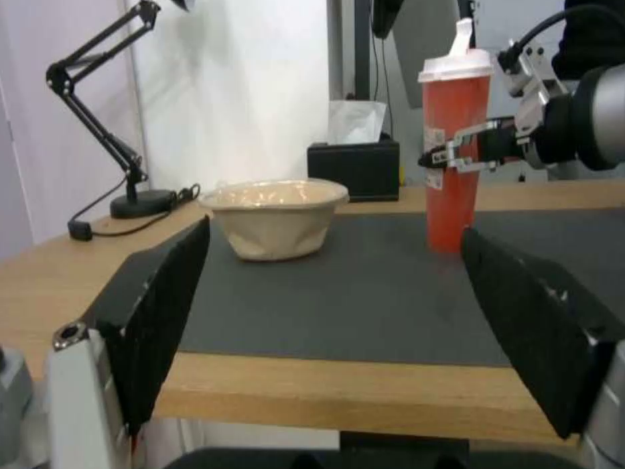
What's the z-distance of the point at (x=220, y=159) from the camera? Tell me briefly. Looks like 906 mm.
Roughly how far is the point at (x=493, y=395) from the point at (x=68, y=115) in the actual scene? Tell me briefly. Looks like 1110 mm.
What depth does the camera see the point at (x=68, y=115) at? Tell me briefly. Looks like 905 mm.
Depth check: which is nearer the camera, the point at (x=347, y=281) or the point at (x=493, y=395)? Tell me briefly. That would be the point at (x=493, y=395).
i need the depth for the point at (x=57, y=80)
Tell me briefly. Roughly 707 mm.
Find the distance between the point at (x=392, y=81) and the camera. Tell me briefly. About 2767 mm.
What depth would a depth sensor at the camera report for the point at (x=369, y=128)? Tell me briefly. It's about 742 mm away.
